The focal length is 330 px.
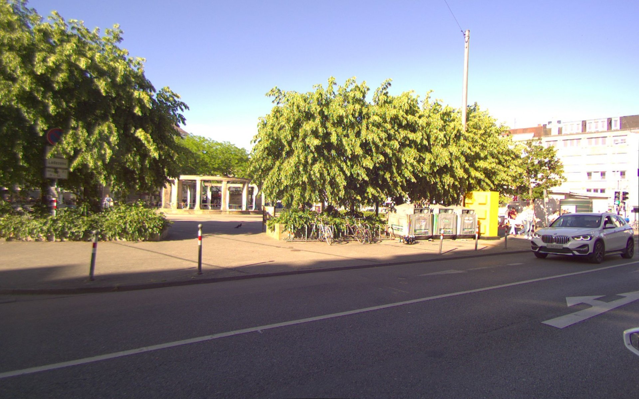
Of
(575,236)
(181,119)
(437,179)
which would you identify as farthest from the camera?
(437,179)

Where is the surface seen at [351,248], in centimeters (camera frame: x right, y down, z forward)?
(104, 155, 1132)

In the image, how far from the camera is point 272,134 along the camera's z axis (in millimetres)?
13453

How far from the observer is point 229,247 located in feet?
34.5

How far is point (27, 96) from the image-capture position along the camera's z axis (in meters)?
10.4

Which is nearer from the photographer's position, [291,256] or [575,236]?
[291,256]

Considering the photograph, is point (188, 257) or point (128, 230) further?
point (128, 230)

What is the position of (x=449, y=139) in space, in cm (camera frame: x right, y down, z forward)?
(664, -314, 1703)

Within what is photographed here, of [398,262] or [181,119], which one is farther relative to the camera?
[181,119]

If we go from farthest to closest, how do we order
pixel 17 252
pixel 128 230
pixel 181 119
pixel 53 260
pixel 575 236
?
pixel 181 119
pixel 128 230
pixel 575 236
pixel 17 252
pixel 53 260

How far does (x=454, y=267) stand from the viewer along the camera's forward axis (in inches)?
339

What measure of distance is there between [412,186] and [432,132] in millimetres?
2789

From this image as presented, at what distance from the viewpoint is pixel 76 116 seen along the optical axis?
1094 centimetres

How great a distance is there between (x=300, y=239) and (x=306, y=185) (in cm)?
218

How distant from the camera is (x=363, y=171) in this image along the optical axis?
14586 mm

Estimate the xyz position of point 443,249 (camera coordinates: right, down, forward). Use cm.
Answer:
(443, 168, 1193)

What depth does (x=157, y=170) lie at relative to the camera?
13.6 m

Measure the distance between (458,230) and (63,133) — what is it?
54.2 feet

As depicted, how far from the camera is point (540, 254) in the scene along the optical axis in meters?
11.5

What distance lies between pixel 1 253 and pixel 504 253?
15.0m

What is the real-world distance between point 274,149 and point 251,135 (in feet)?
3.73

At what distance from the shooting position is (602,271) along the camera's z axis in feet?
27.1

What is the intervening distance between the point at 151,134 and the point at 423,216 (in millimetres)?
11735
